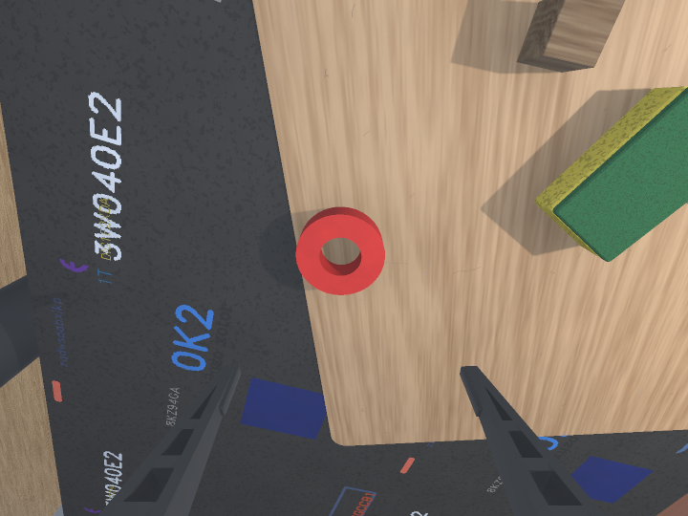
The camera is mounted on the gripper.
The up/down move of the end effector in its own frame that lines it up with the cube at (569, 33) is 12.4 centimetres up.
The forward distance from the fingertips along the approach axis to the sponge at (626, 177) is 11.2 centimetres.
Comparing the roll of tape at (340, 273) with the point at (54, 141), the fingertips are nearer to the roll of tape at (340, 273).
Before approaching the sponge at (626, 177), the arm must first move 17.4 centimetres to the right and 4.9 centimetres up.
Compared with the jaws, the cube at (569, 33) is off to the right.
